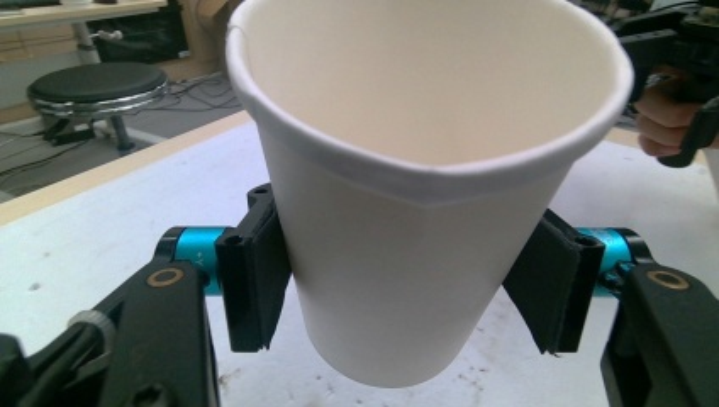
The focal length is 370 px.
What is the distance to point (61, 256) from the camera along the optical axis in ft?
0.88

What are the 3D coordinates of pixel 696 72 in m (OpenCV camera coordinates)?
(0.222, -0.087, 0.242)

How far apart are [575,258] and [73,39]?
224.8cm

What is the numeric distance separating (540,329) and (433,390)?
132 mm

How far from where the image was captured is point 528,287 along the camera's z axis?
8.8 centimetres

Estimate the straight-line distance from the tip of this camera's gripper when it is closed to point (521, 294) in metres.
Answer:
0.04

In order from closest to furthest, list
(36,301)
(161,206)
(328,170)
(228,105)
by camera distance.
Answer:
1. (328,170)
2. (36,301)
3. (161,206)
4. (228,105)

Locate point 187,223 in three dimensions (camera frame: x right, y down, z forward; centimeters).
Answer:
(-14.3, 1.6, 30.5)

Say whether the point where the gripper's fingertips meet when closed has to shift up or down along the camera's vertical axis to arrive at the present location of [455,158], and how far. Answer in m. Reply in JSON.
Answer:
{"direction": "up", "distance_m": 0.019}

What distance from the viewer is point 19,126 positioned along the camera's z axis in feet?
6.03

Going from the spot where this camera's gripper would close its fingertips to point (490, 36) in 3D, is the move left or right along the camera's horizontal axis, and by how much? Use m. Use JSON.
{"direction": "right", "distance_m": 0.018}

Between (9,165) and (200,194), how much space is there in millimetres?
1795

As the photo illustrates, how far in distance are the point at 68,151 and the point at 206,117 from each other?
2.136 feet

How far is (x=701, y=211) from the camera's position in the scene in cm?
35.0

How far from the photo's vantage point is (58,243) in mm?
279

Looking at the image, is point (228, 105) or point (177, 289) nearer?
point (177, 289)

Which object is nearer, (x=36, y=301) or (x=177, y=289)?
(x=177, y=289)

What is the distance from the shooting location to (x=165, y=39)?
7.936 ft

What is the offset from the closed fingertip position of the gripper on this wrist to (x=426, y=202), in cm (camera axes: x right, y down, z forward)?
(-0.1, -0.8, -6.5)

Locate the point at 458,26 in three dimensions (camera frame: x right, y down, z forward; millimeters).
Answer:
(21, -38, 79)

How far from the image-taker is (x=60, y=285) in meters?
0.25

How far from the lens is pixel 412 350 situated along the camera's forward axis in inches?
3.36

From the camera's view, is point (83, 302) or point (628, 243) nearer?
point (628, 243)

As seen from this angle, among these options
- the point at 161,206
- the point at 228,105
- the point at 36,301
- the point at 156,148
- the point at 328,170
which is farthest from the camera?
the point at 228,105

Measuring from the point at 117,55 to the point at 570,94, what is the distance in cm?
278.9

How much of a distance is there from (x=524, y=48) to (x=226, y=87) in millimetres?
2671

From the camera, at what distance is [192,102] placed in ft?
7.28
